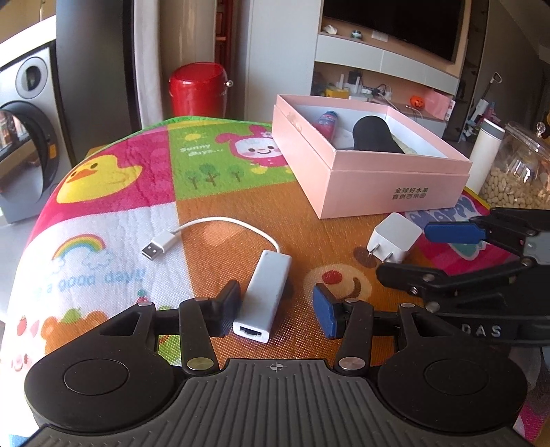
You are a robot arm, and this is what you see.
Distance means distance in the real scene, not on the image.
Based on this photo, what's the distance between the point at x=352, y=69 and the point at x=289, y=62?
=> about 0.77 m
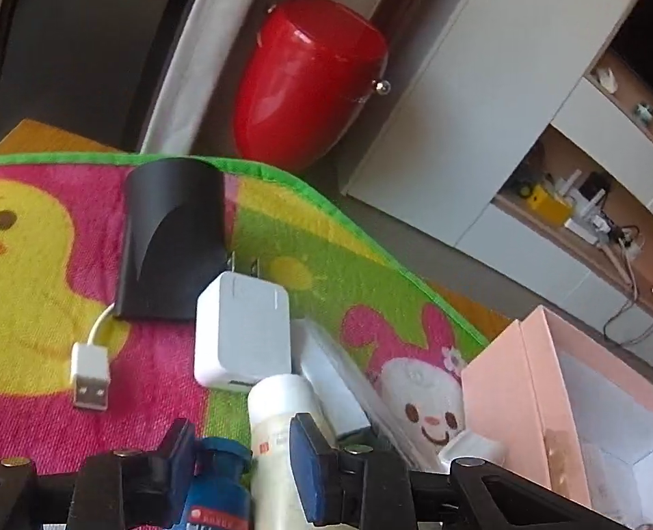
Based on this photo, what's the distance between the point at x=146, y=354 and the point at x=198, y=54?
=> about 0.85 m
